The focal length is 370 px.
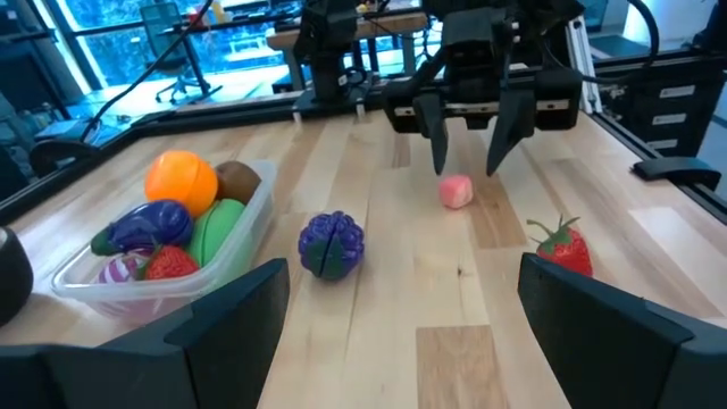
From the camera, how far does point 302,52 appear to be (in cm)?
58.7

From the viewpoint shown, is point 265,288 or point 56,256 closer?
point 265,288

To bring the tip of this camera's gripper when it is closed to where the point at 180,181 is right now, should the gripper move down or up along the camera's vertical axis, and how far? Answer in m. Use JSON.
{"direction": "up", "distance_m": 0.040}

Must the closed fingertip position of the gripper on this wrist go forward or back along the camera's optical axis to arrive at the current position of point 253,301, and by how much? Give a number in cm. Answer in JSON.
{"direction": "back", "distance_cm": 2.8}

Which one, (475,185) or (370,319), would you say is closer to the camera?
(370,319)

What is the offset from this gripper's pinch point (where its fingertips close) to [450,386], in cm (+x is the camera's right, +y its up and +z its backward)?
(3.5, -7.8, -9.1)

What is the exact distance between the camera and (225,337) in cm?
7.0

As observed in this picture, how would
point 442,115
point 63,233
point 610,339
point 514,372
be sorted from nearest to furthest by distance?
point 610,339 → point 514,372 → point 442,115 → point 63,233

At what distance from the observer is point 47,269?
1.159 ft

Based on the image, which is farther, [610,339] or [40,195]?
[40,195]

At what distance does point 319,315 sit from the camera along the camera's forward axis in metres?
0.26

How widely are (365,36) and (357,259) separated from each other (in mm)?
1632

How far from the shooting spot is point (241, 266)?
28.9cm

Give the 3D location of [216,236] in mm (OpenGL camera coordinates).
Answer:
(-113, -21, -276)

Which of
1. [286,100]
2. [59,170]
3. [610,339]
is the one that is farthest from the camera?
[286,100]

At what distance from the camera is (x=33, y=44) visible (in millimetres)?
3392

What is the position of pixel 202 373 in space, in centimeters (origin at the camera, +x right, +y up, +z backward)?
(-2.8, -2.8, -6.3)

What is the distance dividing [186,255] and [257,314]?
0.632ft

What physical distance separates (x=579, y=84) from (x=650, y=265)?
15.9 cm

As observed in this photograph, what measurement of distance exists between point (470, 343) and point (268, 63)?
439.5 centimetres

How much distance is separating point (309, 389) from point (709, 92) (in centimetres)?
70.3

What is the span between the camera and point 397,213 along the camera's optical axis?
350 mm

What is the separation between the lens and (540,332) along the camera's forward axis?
0.10m

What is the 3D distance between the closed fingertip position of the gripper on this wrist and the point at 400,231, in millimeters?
218

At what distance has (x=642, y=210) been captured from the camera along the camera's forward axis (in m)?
0.30

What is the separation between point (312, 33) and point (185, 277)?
0.45 m

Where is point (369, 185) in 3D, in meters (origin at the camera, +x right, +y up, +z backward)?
(0.003, 0.025, -0.403)
